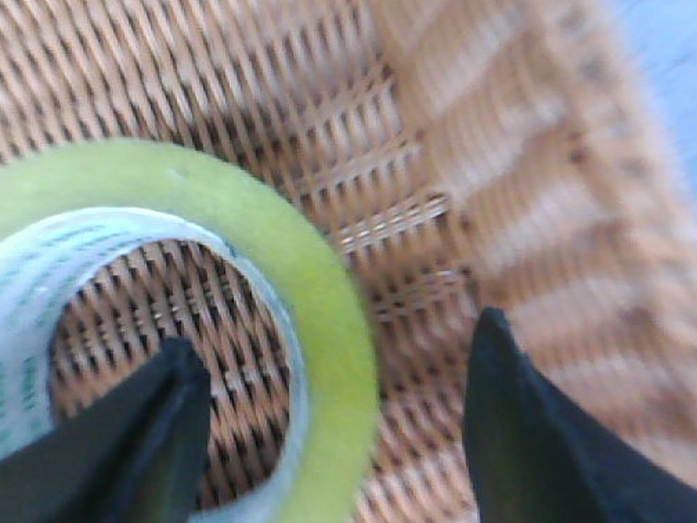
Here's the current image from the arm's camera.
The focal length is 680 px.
In camera coordinates, the spot at pixel (40,194) has a depth of 153 millimeters.
In camera coordinates, the spot at pixel (285,181) has a depth of 204 millimeters.
In camera coordinates, the spot at pixel (115,493) has a depth of 81 millimeters.
